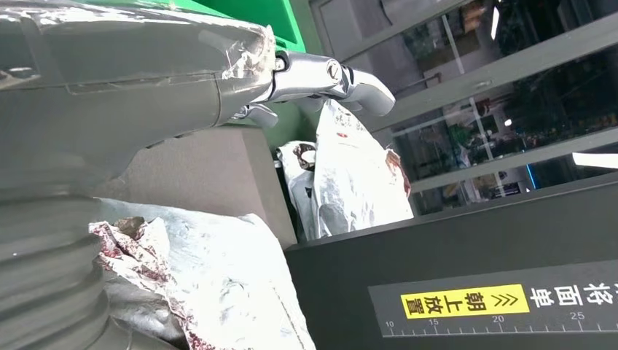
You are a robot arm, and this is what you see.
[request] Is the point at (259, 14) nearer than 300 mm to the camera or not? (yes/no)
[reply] No.
